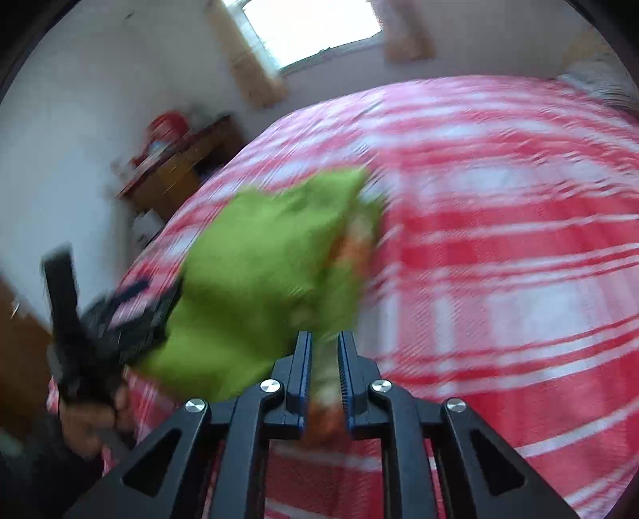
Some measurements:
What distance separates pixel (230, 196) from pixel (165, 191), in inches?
The distance is about 54.7 in.
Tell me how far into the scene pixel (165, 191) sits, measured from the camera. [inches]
Approximately 55.2 in.
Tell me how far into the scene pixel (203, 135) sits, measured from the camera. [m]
It's 1.644 m away.
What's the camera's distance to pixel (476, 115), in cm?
About 32.5 cm from the camera.
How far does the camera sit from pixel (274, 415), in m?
The camera is 0.070 m from pixel (274, 415).
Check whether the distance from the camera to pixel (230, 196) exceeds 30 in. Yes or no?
No.
